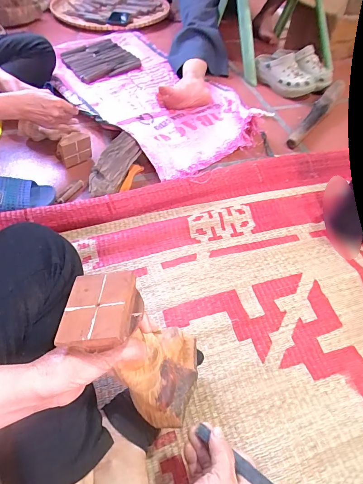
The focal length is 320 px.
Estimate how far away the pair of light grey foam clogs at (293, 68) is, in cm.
102.5
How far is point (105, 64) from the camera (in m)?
1.080
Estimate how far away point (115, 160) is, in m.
0.695
